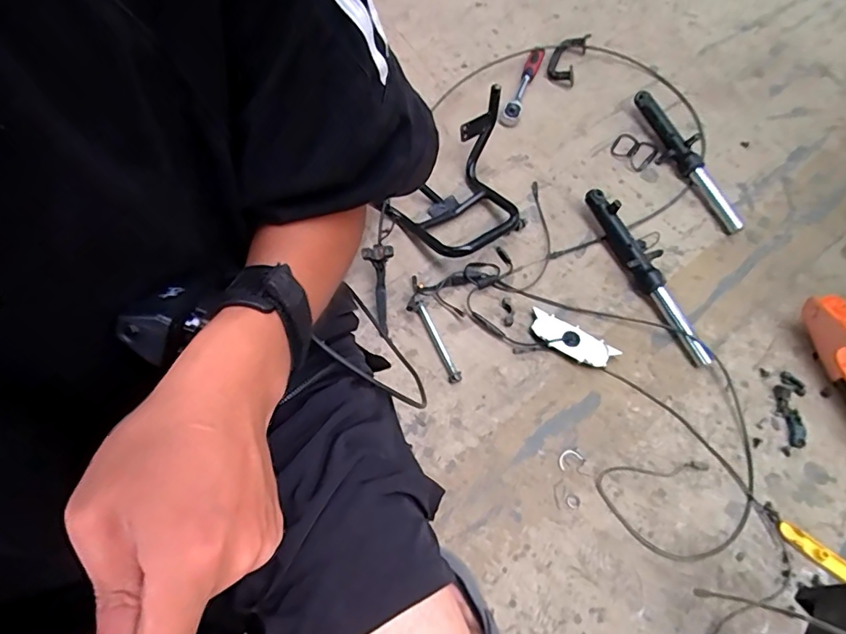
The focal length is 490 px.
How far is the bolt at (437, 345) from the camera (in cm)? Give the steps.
Edge pixels: (410, 298), (459, 381)
Actual span parallel to the image plane ≈ 15.4 cm
Apparent span = √((459 − 410)² + (381 − 298)²) = 96 px
Depth = focal length × actual span ÷ apparent span = 490 × 15.4 ÷ 96 = 78.6 cm
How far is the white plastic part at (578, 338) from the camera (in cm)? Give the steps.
Edge pixels: (532, 308), (620, 355)
Actual span parallel to the image plane ≈ 16.3 cm
Apparent span = √((620 − 532)² + (355 − 308)²) = 100 px
Depth = focal length × actual span ÷ apparent span = 490 × 16.3 ÷ 100 = 79.9 cm
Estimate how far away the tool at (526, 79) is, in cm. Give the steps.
Edge pixels: (542, 48), (506, 126)
Actual span parallel to the image plane ≈ 17.5 cm
Apparent span = √((542 − 506)² + (126 − 48)²) = 86 px
Depth = focal length × actual span ÷ apparent span = 490 × 17.5 ÷ 86 = 99.7 cm
